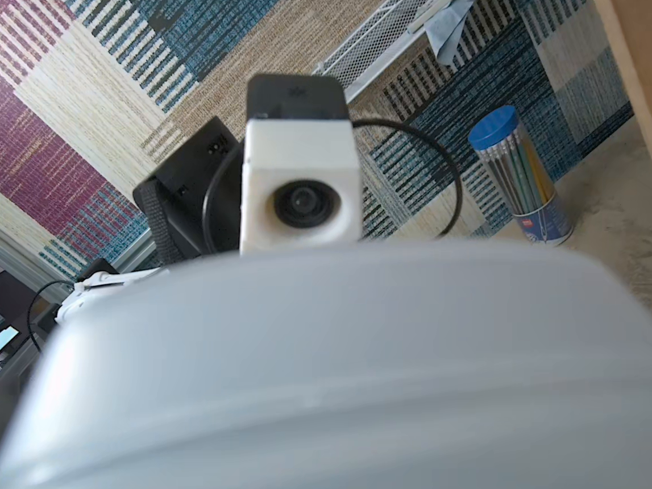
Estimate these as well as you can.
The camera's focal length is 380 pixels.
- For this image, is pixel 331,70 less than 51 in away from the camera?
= Yes
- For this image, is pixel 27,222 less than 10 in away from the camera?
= No
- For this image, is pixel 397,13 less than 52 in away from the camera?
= Yes
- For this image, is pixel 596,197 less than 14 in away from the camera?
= No
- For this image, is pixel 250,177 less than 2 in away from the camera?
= No
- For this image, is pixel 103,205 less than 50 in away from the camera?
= Yes
